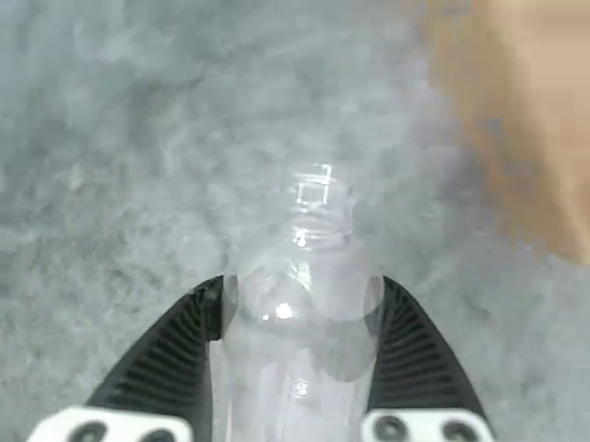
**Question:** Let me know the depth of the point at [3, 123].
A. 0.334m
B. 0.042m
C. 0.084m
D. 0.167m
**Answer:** D.

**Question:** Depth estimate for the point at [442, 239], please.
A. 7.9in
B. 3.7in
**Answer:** A.

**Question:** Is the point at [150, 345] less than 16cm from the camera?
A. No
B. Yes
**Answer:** B.

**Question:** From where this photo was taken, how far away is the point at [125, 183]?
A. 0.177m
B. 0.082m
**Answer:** A.

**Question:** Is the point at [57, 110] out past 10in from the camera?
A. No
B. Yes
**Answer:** A.

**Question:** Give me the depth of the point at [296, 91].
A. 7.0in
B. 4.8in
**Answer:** A.

